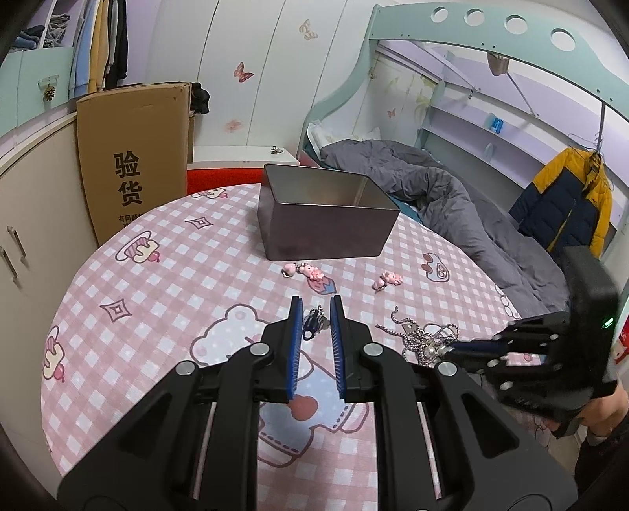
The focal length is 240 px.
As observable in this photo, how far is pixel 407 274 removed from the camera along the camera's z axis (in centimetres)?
28.4

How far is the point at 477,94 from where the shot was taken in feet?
4.638

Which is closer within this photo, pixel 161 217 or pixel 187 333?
pixel 187 333

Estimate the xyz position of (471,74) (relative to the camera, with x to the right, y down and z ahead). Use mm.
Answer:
(1327, -1444, 1384)

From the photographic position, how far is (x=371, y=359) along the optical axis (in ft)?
0.242

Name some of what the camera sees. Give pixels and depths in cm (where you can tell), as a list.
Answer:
- small dark-blue charm (313, 322): 13.2 cm
- metal tin (326, 219): 23.5 cm
- grey duvet (464, 196): 94.3 cm
- yellow-and-navy jacket (566, 204)
- cardboard box (133, 165): 65.8 cm

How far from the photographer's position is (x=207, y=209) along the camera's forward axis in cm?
28.8

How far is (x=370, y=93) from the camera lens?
1.571m

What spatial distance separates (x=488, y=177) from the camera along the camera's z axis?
4.873 feet

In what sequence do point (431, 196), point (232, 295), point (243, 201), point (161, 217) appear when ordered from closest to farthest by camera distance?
point (232, 295) → point (161, 217) → point (243, 201) → point (431, 196)

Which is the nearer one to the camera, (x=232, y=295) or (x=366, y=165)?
(x=232, y=295)

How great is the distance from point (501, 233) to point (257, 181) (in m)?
1.366

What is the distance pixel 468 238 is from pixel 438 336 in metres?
0.703

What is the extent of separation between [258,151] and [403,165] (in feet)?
2.953

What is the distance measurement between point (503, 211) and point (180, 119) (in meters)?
1.961

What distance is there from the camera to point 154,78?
3.023 ft

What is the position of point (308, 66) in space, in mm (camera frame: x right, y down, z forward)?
(-57, -1159, 1287)

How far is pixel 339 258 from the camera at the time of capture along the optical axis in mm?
277
